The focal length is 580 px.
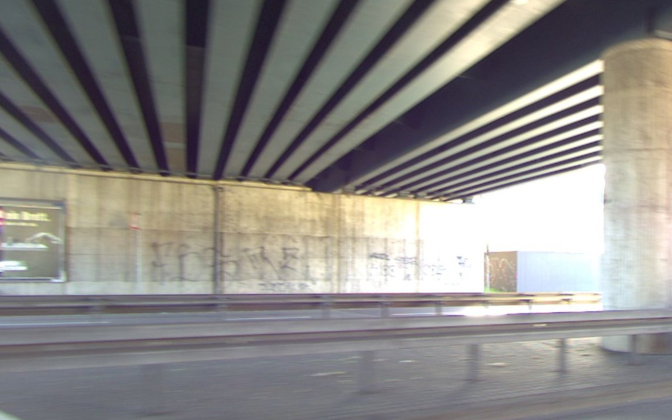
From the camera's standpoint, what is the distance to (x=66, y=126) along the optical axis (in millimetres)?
21015

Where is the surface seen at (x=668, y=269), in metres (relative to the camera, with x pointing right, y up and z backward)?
(5.15, -0.87, -8.32)

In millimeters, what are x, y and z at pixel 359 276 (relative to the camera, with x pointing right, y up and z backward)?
(1148, -3034, -27712)

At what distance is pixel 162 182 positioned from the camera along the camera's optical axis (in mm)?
24885

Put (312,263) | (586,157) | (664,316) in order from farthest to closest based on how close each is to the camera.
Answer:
(312,263)
(586,157)
(664,316)

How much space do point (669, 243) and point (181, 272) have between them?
2013 cm

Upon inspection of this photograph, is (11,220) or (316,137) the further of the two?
(11,220)

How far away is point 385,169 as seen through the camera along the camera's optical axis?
25.7 metres

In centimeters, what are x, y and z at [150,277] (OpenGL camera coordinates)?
(-725, -266, -2442)

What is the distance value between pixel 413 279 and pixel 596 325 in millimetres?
22389

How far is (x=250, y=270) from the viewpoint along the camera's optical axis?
25880mm

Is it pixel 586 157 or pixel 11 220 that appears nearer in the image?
pixel 586 157

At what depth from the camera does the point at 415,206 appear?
96.1 ft

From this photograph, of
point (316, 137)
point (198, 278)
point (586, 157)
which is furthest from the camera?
point (198, 278)

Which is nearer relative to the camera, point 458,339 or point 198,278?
point 458,339

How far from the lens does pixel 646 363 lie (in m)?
6.92

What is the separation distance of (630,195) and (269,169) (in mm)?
20290

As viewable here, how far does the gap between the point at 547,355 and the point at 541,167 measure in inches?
640

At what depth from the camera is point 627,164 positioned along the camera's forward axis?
8.50 metres

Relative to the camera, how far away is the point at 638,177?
839 centimetres

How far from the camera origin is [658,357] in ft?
24.1

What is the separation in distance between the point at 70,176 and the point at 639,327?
71.6 ft

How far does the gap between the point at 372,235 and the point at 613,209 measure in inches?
778
